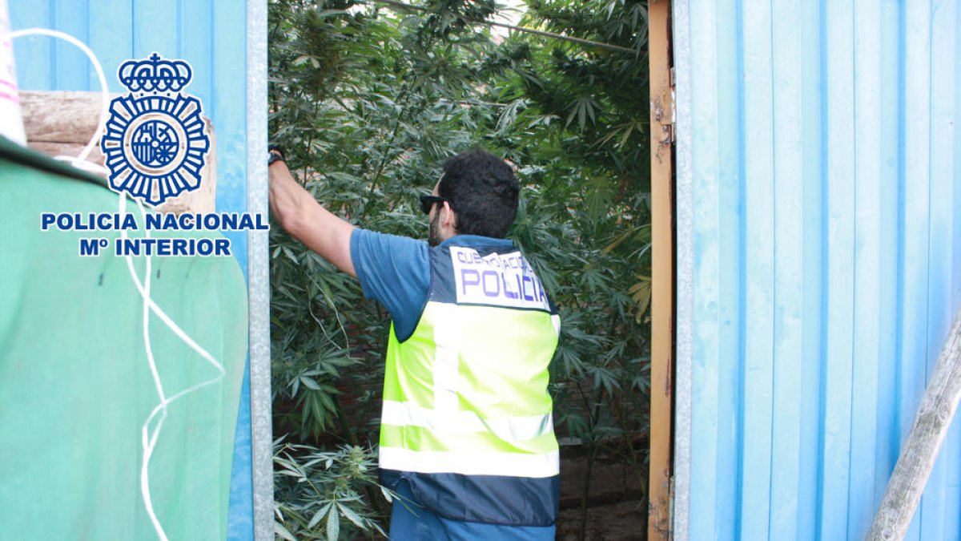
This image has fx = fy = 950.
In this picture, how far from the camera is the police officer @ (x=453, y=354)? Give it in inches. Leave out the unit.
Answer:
96.3
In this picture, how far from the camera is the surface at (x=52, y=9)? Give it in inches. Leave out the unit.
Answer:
80.5
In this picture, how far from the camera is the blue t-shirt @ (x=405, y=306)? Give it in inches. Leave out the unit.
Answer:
97.5
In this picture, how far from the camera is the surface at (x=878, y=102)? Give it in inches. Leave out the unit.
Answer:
108.8
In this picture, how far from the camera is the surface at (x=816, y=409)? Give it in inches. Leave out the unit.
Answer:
106.9
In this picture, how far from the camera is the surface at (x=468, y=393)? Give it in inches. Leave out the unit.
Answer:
96.3
